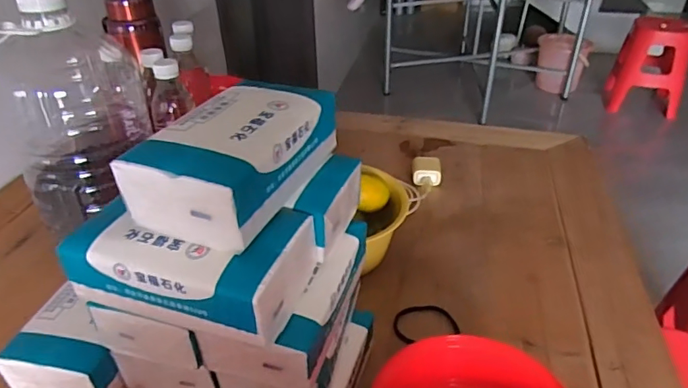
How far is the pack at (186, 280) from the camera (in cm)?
36.8
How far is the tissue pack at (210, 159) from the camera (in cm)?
37.4
